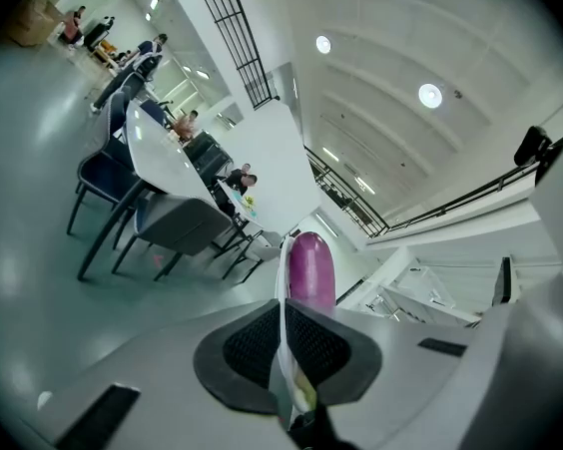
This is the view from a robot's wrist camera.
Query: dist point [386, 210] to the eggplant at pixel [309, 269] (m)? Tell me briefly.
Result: 8.30m
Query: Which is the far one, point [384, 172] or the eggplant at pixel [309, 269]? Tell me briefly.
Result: That would be point [384, 172].
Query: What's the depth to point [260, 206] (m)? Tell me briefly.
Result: Close to 3.79m.
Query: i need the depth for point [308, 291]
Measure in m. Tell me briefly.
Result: Around 0.14m.
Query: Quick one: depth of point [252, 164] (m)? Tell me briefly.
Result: Its depth is about 4.02m.
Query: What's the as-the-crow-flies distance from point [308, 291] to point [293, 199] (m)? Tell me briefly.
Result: Roughly 3.70m.
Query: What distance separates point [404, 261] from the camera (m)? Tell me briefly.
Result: 2.14m.
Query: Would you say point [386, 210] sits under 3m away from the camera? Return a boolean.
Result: false
